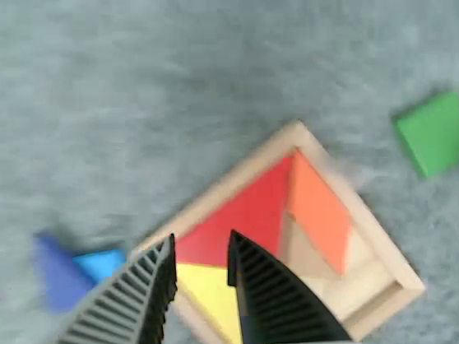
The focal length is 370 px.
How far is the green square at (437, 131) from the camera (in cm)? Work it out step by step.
True span ≈ 3.5 cm
Endpoints: (424, 104), (454, 164)
Span in the image = √((454 − 424)² + (164 − 104)²) = 67 px
Distance from the camera = focal length × true span / span in the image = 370 × 3.5 / 67 = 19.3 cm
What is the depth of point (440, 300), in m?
0.207
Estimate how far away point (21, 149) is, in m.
0.219
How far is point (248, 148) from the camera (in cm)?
21.5
